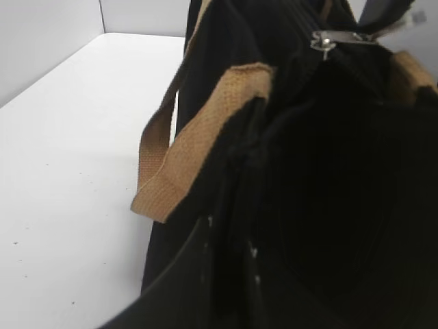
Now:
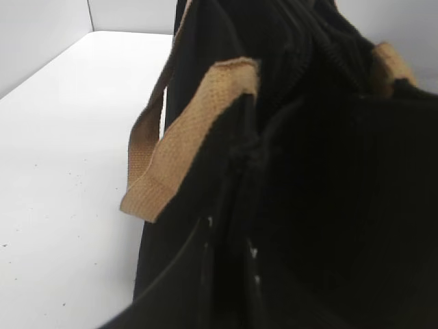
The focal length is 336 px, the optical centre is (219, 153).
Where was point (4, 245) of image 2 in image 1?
[15, 243]
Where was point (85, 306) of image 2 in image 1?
[94, 304]
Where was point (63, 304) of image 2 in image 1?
[73, 302]
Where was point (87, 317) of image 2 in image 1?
[95, 315]
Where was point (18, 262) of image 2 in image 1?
[28, 260]
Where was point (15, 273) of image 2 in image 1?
[25, 271]
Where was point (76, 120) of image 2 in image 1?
[87, 120]
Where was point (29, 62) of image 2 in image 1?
[41, 63]
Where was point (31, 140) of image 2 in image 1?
[43, 140]
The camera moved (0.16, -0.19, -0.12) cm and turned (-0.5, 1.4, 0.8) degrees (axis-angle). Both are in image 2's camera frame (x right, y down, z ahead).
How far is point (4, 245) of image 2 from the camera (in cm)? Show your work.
In image 1: (15, 243)
Lens distortion: small
Without the rotation = (15, 243) rotated by (0.5, -1.4, -0.8) degrees = (5, 244)
Disparity in x = 5 - 4 = 1 px, too small to triangulate
Depth by eye ≈ 28.9 cm
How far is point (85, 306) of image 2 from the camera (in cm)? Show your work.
In image 1: (94, 304)
Lens distortion: small
Without the rotation = (94, 304) rotated by (0.5, -1.4, -0.8) degrees = (87, 304)
Disparity in x = 87 - 85 = 2 px, too small to triangulate
Depth by eye ≈ 24.7 cm
